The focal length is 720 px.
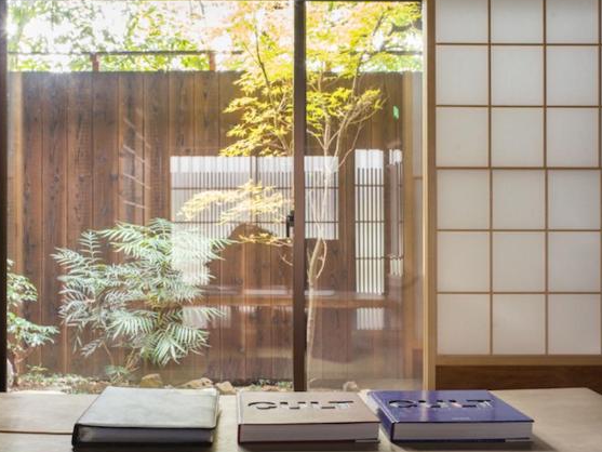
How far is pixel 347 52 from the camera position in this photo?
4.41 metres

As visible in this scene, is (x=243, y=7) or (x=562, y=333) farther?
(x=243, y=7)

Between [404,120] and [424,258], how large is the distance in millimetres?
1041

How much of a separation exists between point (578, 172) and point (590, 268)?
46 cm

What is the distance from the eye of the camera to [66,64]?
4845mm

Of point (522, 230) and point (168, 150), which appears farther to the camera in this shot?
point (168, 150)

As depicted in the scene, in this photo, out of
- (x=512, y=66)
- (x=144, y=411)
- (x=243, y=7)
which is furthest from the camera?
(x=243, y=7)

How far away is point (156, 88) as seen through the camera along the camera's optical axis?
16.2 ft

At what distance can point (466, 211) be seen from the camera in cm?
351

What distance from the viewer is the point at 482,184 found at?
352cm

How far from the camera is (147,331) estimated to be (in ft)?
15.9

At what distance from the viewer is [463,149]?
3.50 metres

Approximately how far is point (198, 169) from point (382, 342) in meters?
1.68

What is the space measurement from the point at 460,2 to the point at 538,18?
38cm

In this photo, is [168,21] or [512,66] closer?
[512,66]

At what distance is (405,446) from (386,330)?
309 cm

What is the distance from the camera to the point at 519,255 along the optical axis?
140 inches

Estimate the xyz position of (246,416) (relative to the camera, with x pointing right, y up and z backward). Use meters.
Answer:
(-0.10, -0.36, -1.36)

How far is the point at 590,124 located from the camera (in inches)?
141

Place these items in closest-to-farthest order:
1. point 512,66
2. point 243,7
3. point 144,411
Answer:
point 144,411, point 512,66, point 243,7

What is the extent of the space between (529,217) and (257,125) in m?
2.05

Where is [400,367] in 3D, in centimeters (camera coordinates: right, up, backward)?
(58, -84, -439)

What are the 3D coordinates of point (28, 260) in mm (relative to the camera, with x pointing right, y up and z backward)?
(-1892, -238, -4804)
